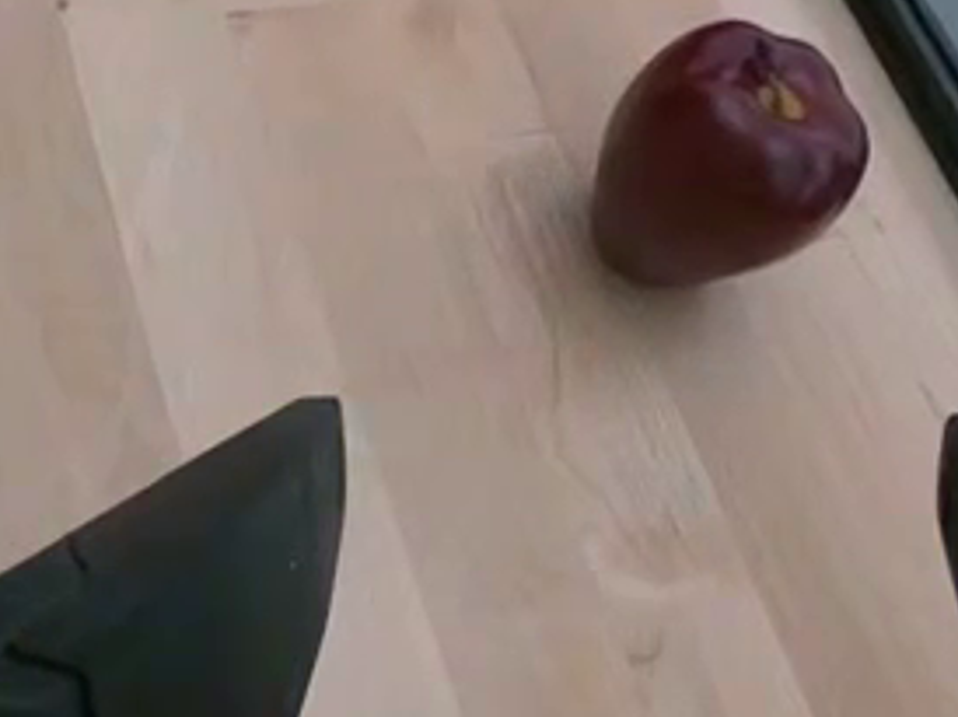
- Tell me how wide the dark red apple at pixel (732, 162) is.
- 80 mm
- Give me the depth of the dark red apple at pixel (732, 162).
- 299 mm
